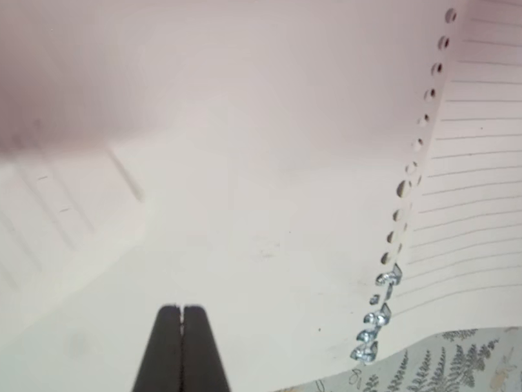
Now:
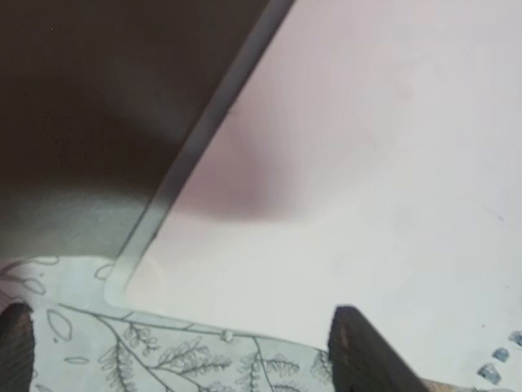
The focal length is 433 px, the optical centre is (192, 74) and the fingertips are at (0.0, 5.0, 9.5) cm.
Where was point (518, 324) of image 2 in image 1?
[365, 309]
